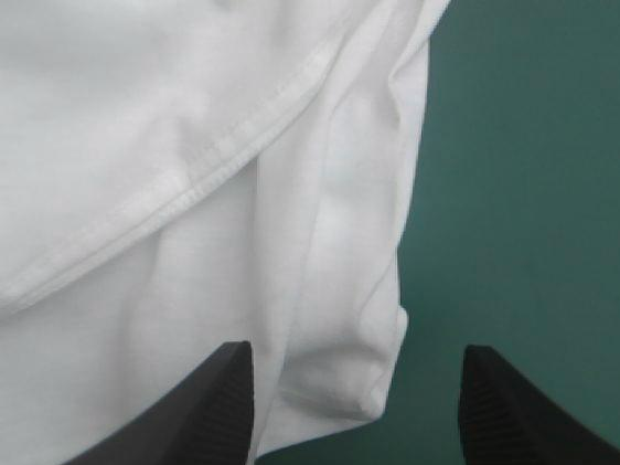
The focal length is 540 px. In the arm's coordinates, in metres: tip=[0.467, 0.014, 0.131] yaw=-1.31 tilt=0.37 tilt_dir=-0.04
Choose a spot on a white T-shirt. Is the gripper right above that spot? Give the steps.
White T-shirt: at (210, 157)
Going straight down, the gripper lands at: (341, 348)
Error right in the image ~ -0.038 m
Error up in the image ~ 0.054 m
Image right, in the arm's axes = (cos(yaw), sin(yaw)) = (cos(-1.31), sin(-1.31)) = (0.258, -0.966)
Image up, in the arm's axes = (-sin(yaw), cos(yaw)) = (0.966, 0.258)
Move = error right * image right + error up * image up = -0.038 * (0.258, -0.966) + 0.054 * (0.966, 0.258) = (0.042, 0.051) m
New position = tip + move = (0.467, 0.014) + (0.042, 0.051) = (0.509, 0.065) m
Distance to move = sqrt(0.042**2 + 0.051**2) = 0.066 m
Lined up (within 0.02 m)? 0.066 >= 0.02, so no
